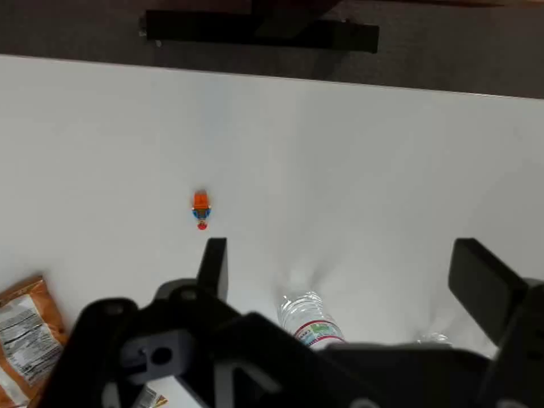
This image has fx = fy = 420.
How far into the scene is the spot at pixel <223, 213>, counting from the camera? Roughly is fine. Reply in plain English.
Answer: From where the picture was taken, the spot at pixel <223, 213> is about 53 centimeters away.
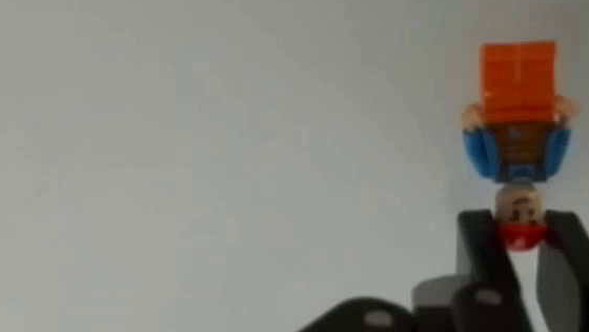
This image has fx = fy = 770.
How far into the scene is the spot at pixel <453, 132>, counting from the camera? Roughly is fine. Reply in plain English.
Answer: From where the picture was taken, the spot at pixel <453, 132> is about 18 centimeters away.
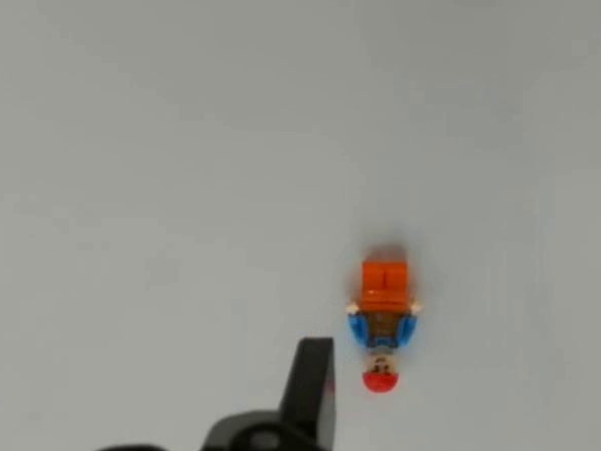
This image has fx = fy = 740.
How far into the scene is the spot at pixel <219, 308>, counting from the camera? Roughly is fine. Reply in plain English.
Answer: From where the picture was taken, the spot at pixel <219, 308> is about 26 centimeters away.
